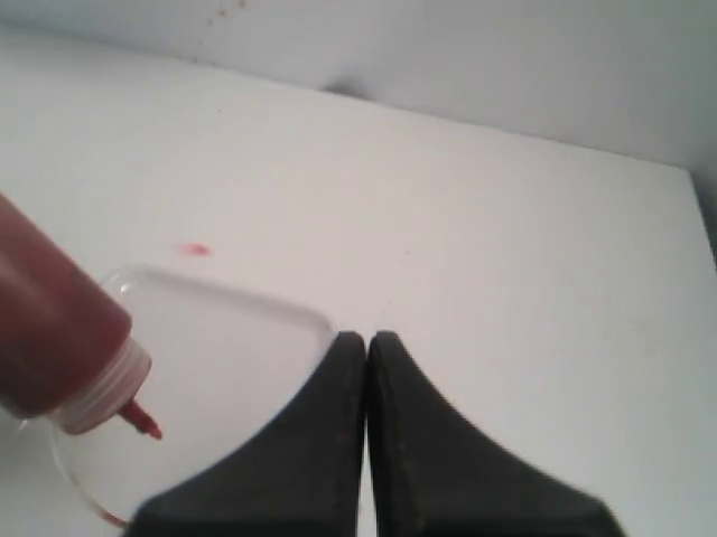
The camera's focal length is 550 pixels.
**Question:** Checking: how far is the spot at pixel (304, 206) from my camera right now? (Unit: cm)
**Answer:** 53.9 cm

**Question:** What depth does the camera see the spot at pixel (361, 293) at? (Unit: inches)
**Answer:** 18.6 in

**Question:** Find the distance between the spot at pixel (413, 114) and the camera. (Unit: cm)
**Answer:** 66.4 cm

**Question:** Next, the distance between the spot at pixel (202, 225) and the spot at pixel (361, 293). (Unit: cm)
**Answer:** 16.2 cm

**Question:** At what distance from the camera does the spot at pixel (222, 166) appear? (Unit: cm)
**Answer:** 56.8 cm

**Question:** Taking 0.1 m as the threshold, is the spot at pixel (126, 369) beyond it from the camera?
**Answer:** Yes

